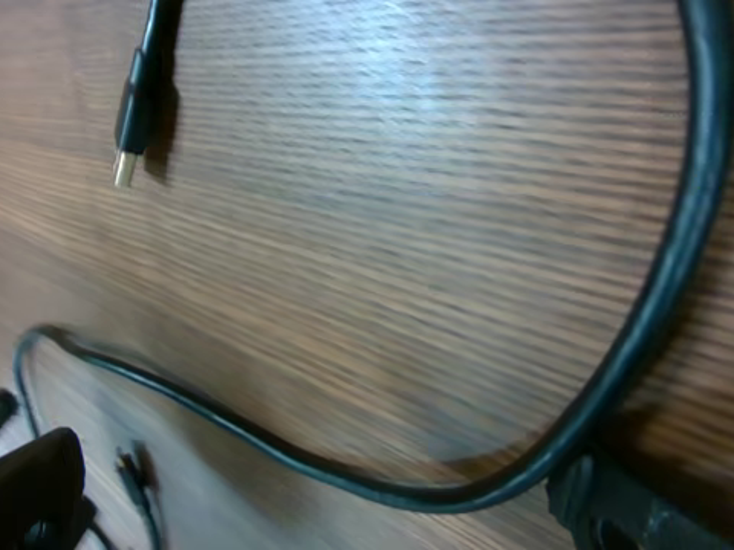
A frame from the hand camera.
From where this photo was taken, how far away is the spot at (381, 298)?
0.117 m.
The spot at (669, 80) — depth?
I'd say 0.075 m.
The spot at (430, 472) and the spot at (260, 353): which of them is farther from the lens?
The spot at (260, 353) is the more distant one.
How far is the spot at (381, 298) located from the spot at (647, 124)?
About 0.062 m apart.
Depth estimate for the spot at (672, 177), please.
It's about 0.078 m away.
How far from the camera would you say the spot at (341, 465) is?
Approximately 0.143 m.
need distance the spot at (341, 465) to the spot at (669, 80)
approx 0.119 m
